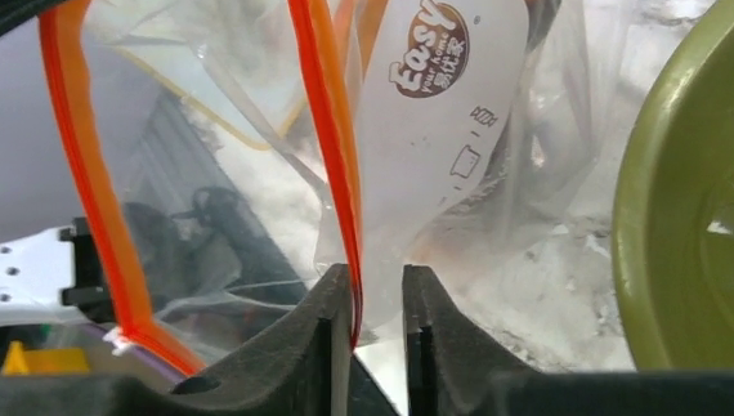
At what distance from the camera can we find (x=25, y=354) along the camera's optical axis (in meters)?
0.70

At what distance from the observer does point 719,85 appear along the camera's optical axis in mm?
124

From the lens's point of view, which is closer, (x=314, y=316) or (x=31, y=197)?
(x=314, y=316)

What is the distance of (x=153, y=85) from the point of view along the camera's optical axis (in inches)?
27.04

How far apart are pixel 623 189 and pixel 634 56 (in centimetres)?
20.4

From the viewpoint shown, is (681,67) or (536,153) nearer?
(681,67)

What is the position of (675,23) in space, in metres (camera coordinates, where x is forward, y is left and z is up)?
(0.280, -0.162, 0.097)

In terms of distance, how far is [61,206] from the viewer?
709mm

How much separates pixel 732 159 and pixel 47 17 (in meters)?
0.19

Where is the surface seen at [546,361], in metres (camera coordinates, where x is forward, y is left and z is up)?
(0.311, -0.103, -0.087)

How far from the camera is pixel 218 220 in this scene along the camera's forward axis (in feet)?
1.86

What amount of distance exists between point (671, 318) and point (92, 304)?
380 mm

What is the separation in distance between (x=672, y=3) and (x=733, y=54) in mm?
195

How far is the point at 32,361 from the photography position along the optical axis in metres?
0.70

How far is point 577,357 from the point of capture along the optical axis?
11.76 inches

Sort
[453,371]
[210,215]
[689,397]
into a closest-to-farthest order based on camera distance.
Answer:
[689,397], [453,371], [210,215]

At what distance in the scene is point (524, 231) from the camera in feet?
1.08

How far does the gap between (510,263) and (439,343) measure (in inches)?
10.12

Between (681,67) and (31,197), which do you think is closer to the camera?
(681,67)

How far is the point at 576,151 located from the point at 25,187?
628 millimetres

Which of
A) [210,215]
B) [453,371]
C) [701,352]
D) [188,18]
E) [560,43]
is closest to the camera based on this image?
[453,371]

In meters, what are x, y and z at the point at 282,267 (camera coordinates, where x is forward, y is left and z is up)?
(0.491, 0.072, -0.051)

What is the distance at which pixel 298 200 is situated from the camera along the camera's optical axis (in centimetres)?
48.4
